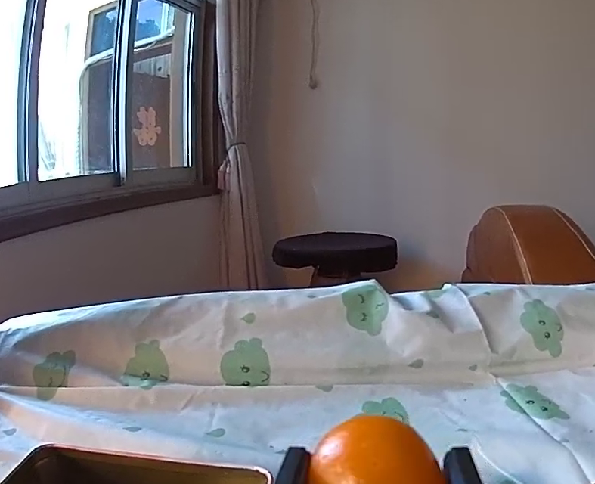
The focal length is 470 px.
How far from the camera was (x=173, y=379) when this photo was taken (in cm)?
38.3

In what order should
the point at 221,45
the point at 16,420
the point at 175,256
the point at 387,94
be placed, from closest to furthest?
the point at 16,420, the point at 175,256, the point at 221,45, the point at 387,94

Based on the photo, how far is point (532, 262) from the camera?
120.1cm

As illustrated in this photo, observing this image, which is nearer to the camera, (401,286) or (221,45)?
(221,45)

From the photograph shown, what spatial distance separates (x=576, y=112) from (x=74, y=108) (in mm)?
2356

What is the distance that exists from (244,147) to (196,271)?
688mm

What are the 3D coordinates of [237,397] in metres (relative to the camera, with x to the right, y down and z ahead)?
(-0.051, 0.122, 0.354)

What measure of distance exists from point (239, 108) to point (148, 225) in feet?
2.724

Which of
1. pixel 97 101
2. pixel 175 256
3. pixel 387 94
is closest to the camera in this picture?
pixel 97 101

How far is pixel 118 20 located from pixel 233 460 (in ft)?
6.470

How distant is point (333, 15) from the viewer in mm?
2435

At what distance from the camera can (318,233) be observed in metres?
2.437

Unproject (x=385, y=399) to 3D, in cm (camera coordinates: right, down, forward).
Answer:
(6.8, 12.4, 34.5)

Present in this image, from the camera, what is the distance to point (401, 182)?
244.8 centimetres

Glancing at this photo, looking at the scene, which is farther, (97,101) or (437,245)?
(437,245)

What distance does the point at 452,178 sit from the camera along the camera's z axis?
92.92 inches

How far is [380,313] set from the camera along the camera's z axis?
16.41 inches

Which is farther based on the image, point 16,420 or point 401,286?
point 401,286

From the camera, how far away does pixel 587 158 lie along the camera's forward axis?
2.107m

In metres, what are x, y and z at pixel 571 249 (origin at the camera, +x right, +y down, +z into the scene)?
(0.801, -0.010, 1.203)

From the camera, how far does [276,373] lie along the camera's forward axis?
382mm

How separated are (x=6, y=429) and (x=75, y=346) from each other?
109 mm

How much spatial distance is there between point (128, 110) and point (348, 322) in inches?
66.54
